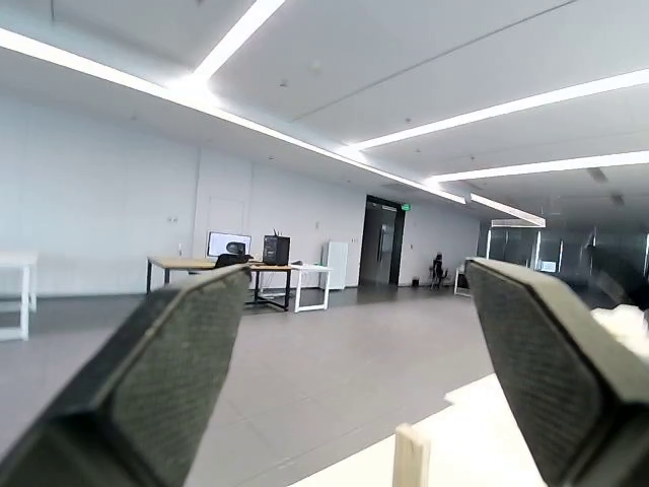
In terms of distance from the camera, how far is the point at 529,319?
63mm

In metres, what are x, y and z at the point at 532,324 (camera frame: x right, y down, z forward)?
(0.039, 0.013, 0.062)

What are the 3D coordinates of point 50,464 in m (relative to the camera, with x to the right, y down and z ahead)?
(-0.042, 0.030, 0.044)

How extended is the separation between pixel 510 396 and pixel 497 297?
22 mm

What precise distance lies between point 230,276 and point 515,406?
7.4 centimetres

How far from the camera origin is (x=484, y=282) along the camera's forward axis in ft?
0.273

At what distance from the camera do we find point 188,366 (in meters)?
0.065

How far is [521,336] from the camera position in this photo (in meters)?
0.065

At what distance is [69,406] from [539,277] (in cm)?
9.0

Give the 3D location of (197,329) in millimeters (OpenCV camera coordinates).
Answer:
(-31, 15, 68)

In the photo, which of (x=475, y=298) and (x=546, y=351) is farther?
(x=475, y=298)

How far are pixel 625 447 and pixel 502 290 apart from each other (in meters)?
0.036

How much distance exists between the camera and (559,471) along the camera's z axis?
0.173ft

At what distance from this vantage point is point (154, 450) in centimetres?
5.7

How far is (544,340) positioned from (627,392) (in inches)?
0.59

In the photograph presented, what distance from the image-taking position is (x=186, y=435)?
2.51 inches

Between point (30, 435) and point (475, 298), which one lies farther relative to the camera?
point (475, 298)

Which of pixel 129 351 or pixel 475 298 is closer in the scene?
pixel 129 351

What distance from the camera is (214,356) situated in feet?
0.241

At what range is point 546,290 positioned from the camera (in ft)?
0.209

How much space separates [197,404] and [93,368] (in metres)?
0.024
